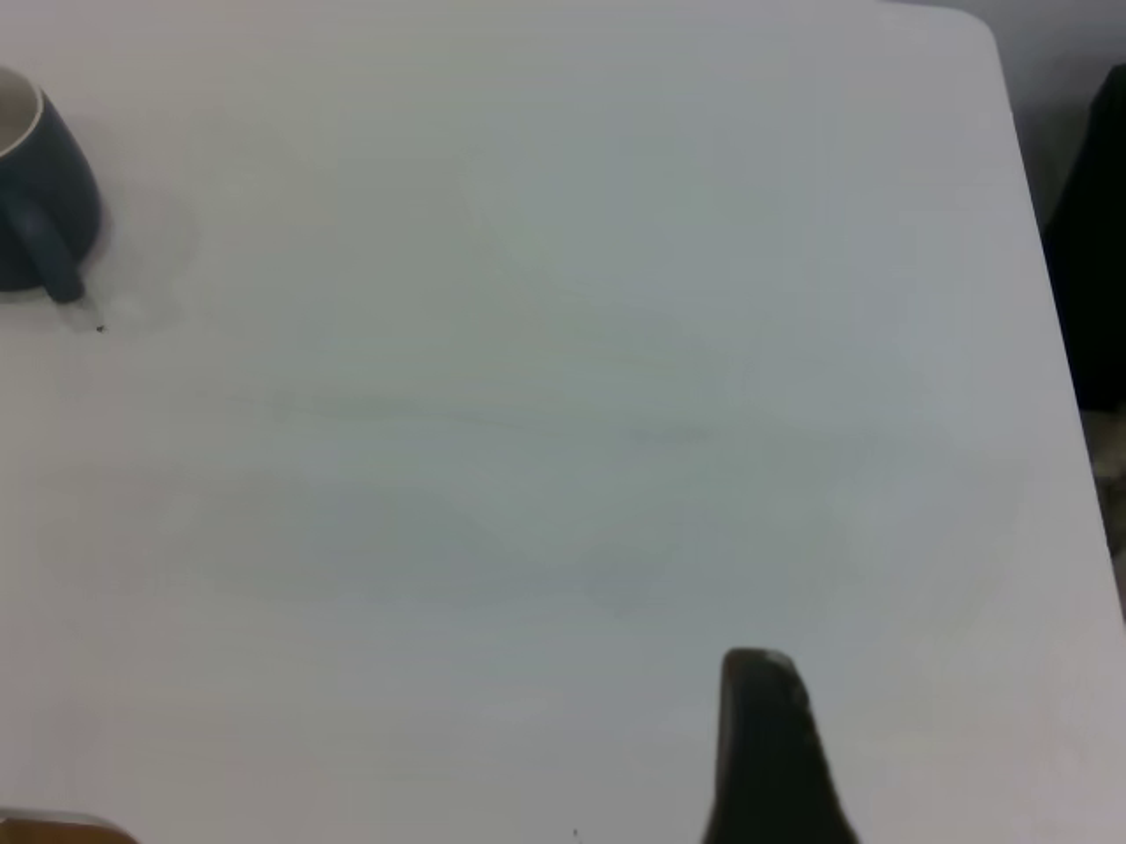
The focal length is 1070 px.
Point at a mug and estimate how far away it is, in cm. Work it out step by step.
Pixel: (48, 192)
Endpoints: (51, 104), (51, 296)
Size in the image = 296 − 104 = 192 px
True size ≈ 9.3 cm
Depth = focal length × true size ÷ size in the image = 1070 × 9.3 ÷ 192 = 51.8 cm
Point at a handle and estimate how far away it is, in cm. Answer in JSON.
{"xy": [29, 220], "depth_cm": 51.0}
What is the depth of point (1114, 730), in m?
0.469
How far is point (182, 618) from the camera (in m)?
0.474
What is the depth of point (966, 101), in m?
0.674
